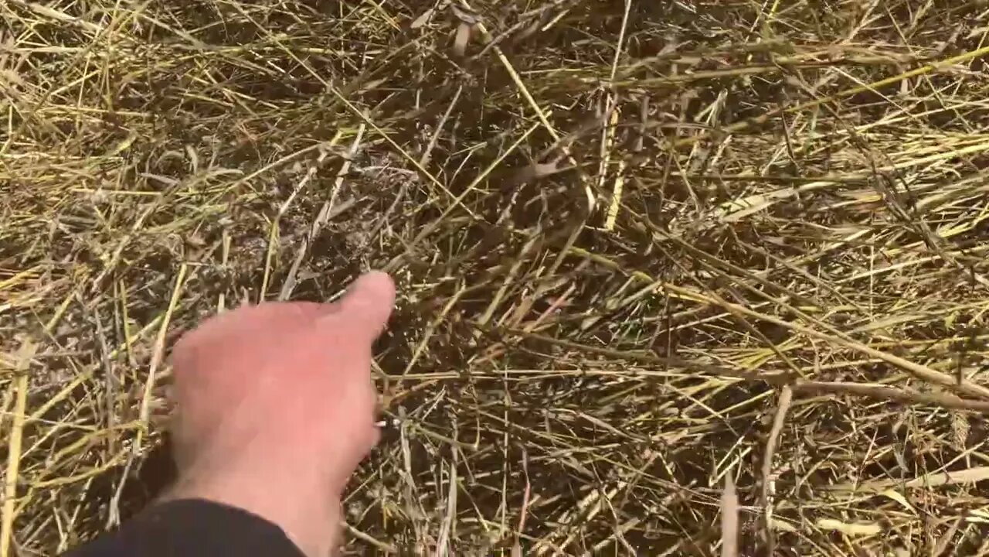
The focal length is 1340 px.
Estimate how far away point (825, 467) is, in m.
0.675
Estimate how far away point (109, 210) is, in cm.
72.8
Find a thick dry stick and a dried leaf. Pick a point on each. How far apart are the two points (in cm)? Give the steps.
Thick dry stick: pixel (767, 463), depth ≈ 63.3 cm
Dried leaf: pixel (850, 527), depth ≈ 66.3 cm
Gap in the image plane ≈ 5.9 cm
Depth gap = 66.3 − 63.3 = 3.0 cm
Straight-line distance = √(gap in the image plane² + depth gap²) = √(5.9² + 3.0²) = 6.6 cm
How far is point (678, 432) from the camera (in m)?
0.669
